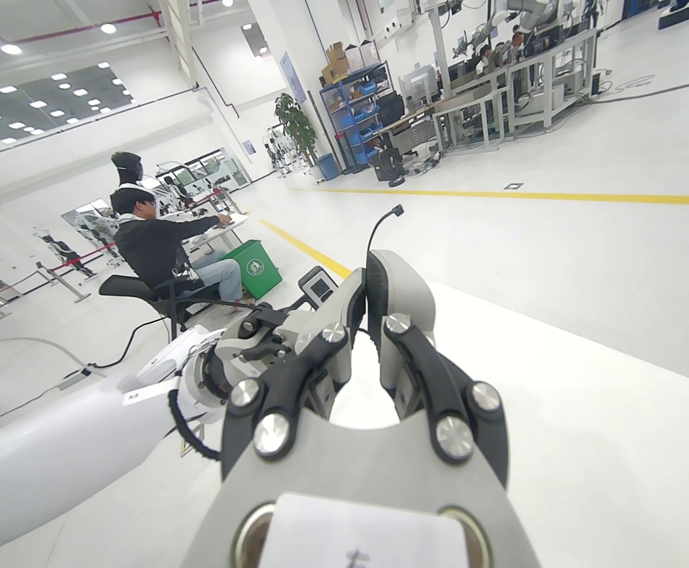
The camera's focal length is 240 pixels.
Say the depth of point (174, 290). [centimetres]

169.7 cm

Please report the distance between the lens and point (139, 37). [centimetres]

483.4 cm

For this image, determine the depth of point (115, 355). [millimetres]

2430 mm

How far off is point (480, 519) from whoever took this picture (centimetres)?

4.6 cm

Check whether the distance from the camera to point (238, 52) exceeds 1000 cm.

no

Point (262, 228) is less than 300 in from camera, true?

yes

